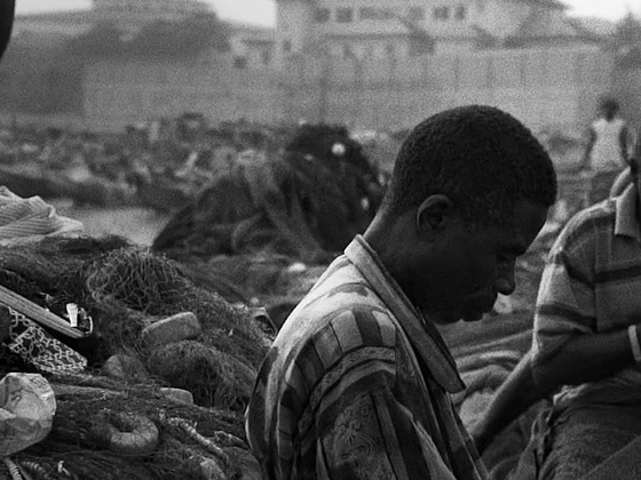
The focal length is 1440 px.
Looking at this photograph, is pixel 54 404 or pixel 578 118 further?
pixel 578 118

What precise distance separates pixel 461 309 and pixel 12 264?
2466 mm

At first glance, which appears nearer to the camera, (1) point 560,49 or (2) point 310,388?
(2) point 310,388

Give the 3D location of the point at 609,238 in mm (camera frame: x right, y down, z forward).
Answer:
(925, -4, 4612)

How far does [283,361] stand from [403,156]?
492 mm

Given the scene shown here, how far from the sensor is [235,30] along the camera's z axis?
46.4 metres

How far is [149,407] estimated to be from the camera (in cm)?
372

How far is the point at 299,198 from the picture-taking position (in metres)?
12.4

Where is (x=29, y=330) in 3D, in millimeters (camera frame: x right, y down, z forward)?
(-826, 258, 4073)

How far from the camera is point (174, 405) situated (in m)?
3.80

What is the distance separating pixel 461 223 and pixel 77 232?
315 centimetres

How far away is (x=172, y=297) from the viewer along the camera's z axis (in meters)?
5.00

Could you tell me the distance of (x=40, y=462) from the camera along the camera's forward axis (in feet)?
10.8

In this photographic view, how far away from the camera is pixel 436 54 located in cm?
4187

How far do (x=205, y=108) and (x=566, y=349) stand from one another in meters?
36.6

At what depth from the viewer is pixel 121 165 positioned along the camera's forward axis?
26.4 metres

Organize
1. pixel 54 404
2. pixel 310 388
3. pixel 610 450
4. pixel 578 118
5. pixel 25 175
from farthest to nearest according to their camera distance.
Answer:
pixel 578 118 > pixel 25 175 > pixel 610 450 > pixel 54 404 > pixel 310 388

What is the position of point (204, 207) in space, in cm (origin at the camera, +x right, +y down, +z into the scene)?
(-99, -27, 1228)

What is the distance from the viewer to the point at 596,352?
448cm

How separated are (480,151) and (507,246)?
184 mm

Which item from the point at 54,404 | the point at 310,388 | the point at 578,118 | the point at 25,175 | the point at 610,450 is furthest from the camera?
the point at 578,118

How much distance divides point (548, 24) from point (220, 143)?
17469mm
